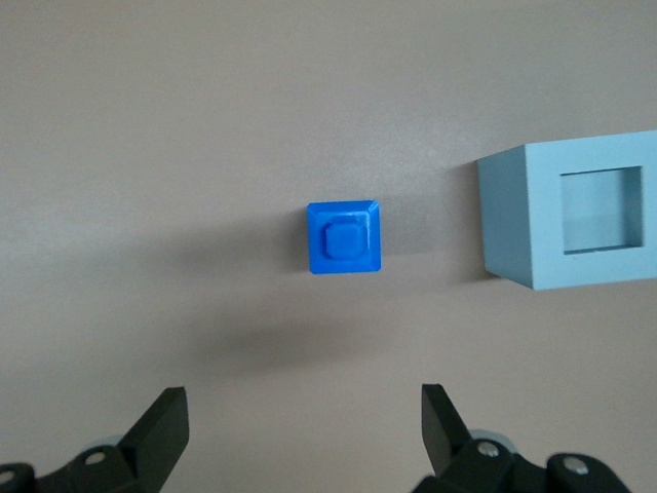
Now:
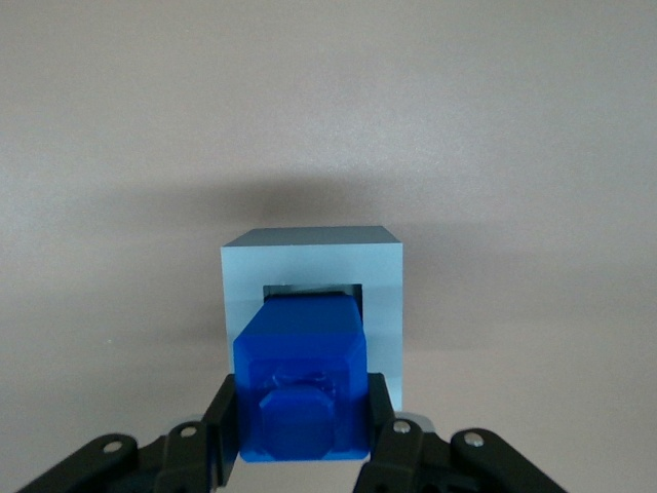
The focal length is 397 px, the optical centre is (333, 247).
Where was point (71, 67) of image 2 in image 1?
[321, 35]
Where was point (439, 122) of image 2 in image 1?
[632, 58]
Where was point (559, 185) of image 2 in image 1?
out of view
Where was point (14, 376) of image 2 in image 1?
[270, 312]
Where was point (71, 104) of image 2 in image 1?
[321, 66]
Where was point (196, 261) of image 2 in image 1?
[430, 194]
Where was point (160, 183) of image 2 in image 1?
[398, 128]
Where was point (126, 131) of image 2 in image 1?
[368, 86]
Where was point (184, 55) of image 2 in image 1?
[415, 19]
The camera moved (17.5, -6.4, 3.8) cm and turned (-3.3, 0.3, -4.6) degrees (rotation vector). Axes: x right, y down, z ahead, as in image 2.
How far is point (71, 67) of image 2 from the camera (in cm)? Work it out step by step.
Same point in image 1: (321, 35)
Lens distortion: small
Without the rotation = (321, 35) rotated by (3.3, -0.3, 4.6) degrees = (337, 4)
Parallax in x = 337 - 71 = 266 px
Pixels from centre = 337 - 333 = 4 px
Depth = (focal length * move right - pixels from centre * move ahead) / parallax = (397 * 17.5 - 4 * 3.8) / 266 = (6947.5 - 15.2) / 266 = 6932.3 / 266 = 26.1 cm
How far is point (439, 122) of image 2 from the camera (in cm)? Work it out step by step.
Same point in image 1: (632, 58)
Lens distortion: small
Without the rotation = (632, 58) rotated by (3.3, -0.3, 4.6) degrees = (652, 55)
Parallax in x = 652 - 439 = 213 px
Pixels from centre = 652 - 333 = 319 px
Depth = (focal length * move right - pixels from centre * move ahead) / parallax = (397 * 17.5 - 319 * 3.8) / 213 = (6947.5 - 1212.2) / 213 = 5735.3 / 213 = 26.9 cm
